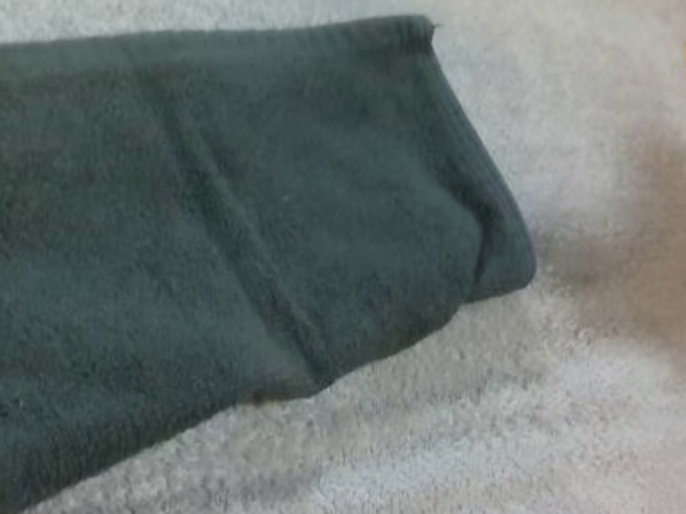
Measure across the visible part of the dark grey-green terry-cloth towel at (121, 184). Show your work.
True size ≈ 14.1 cm
Edge pixels: (63, 42), (214, 412)
Size in the image = √((214 − 63)² + (412 − 42)²) = 400 px
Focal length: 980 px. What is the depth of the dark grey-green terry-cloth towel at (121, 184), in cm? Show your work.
Depth = focal length × true size / size in the image = 980 × 14.1 / 400 = 34.5 cm
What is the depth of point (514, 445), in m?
0.42
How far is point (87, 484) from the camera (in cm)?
30.1
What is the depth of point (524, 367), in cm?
44.7
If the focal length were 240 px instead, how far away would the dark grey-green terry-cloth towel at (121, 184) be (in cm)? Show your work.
Depth = focal length × true size / size in the image = 240 × 14.1 / 400 = 8.5 cm
